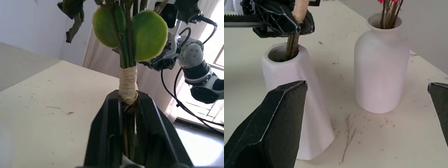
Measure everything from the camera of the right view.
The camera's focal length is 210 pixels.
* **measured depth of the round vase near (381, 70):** 0.275 m
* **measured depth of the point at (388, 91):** 0.301 m
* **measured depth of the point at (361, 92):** 0.318 m
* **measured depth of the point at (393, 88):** 0.300 m
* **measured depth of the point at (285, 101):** 0.077 m
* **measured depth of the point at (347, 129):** 0.316 m
